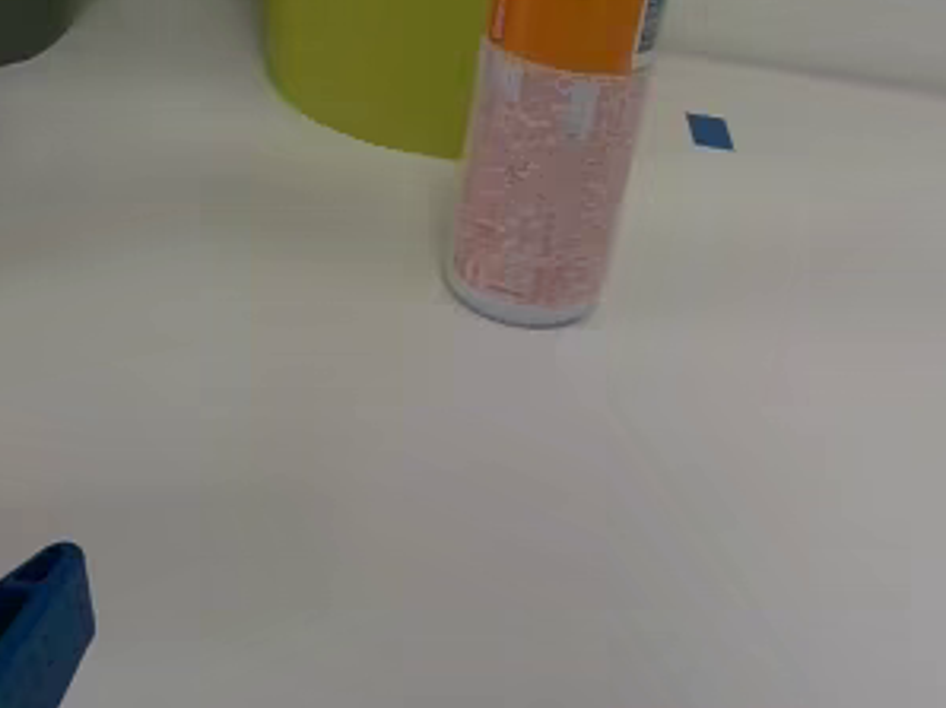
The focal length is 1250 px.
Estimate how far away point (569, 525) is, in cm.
31.7
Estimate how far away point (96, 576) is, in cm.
27.2
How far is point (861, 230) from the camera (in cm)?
51.1
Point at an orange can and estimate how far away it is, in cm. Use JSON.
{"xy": [560, 100], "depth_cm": 35.8}
